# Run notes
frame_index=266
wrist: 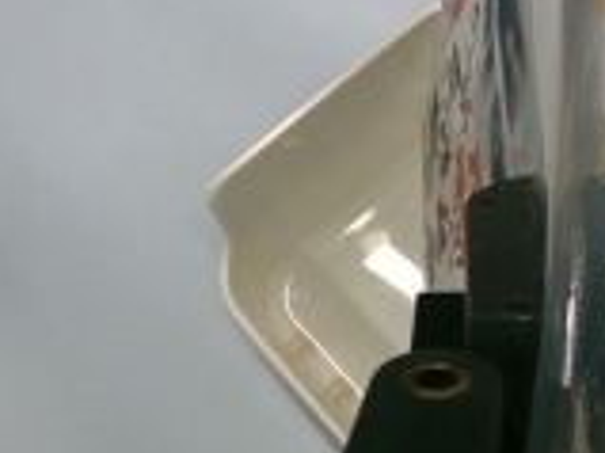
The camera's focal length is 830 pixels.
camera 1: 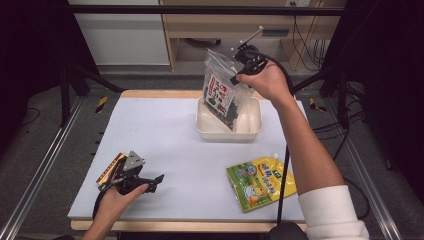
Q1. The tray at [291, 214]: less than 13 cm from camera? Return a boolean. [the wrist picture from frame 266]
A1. False

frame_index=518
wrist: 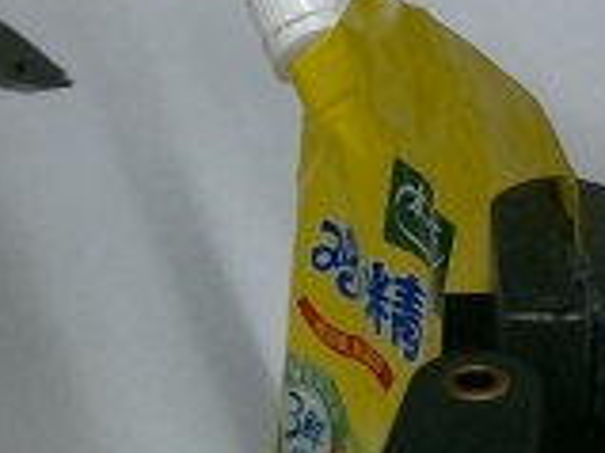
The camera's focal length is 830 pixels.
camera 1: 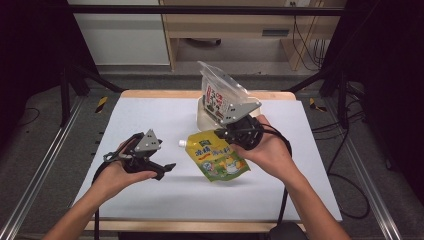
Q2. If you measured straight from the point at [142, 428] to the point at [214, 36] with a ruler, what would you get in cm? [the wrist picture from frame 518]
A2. 18.1

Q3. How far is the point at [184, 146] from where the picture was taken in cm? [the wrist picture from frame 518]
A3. 36.8

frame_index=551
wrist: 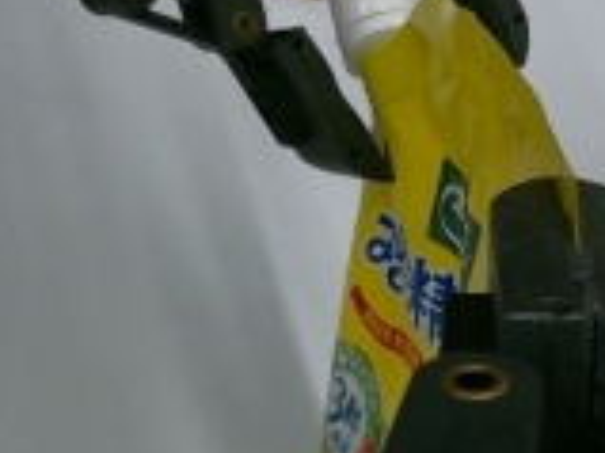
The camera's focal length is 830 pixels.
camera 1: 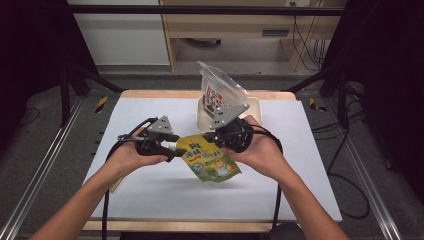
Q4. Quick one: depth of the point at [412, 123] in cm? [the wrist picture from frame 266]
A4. 34.1

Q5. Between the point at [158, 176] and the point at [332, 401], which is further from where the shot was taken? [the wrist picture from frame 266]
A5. point at [158, 176]

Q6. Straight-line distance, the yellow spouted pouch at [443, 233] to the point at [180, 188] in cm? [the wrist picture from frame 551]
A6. 20.8

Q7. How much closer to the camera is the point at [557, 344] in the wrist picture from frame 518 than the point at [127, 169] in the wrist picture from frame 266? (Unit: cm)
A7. 32.2

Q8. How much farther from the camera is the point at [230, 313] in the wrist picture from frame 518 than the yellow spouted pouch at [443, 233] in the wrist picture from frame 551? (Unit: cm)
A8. 16.3

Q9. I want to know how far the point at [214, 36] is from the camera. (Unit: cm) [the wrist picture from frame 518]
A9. 39.7

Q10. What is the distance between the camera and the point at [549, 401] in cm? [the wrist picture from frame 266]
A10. 7.5

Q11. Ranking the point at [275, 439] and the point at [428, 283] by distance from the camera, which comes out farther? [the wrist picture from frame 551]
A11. point at [275, 439]

